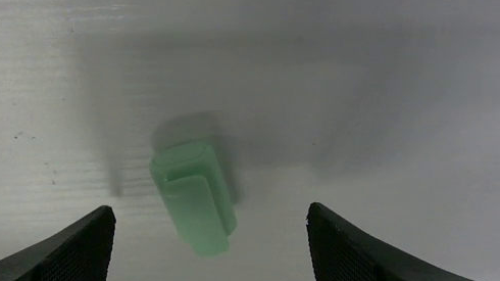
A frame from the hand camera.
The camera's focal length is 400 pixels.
Input: How much jaw opening does the mint green pen cap require? Measure in cm. Number only.
Output: 2.3
